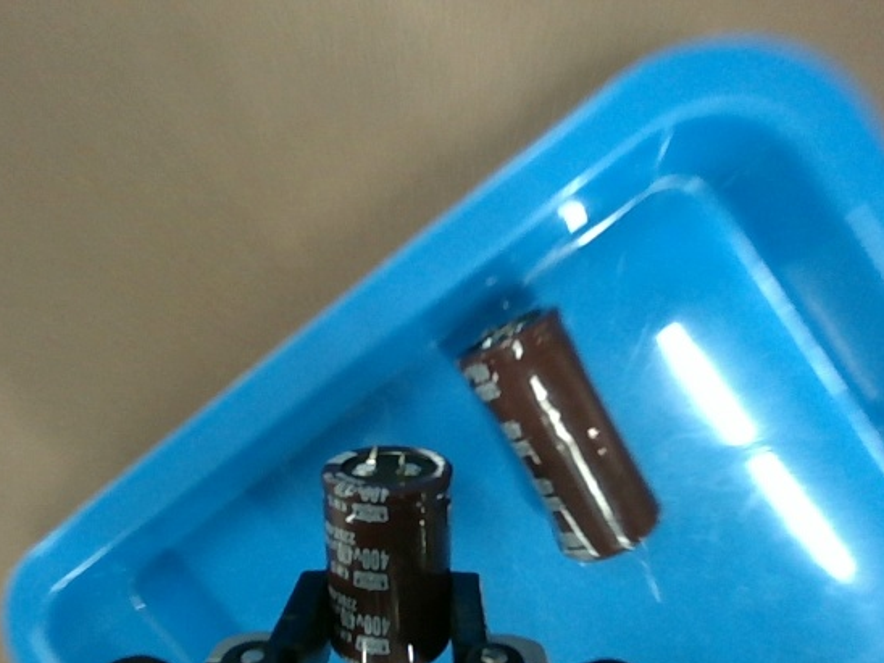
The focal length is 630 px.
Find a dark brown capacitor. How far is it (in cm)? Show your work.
Position in the image: (525, 370)
Endpoints: (501, 326), (619, 553)
Size in pixels = sqrt((619 - 501)^2 + (553 - 326)^2) = 256 px
Actual size ≈ 6.4 cm
Depth = focal length * actual size / size in pixels = 630 * 6.4 / 256 = 15.8 cm
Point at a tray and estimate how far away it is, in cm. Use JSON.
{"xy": [721, 225], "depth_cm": 16.0}
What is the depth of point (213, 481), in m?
0.17
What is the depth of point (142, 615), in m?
0.21
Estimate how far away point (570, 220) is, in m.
0.15
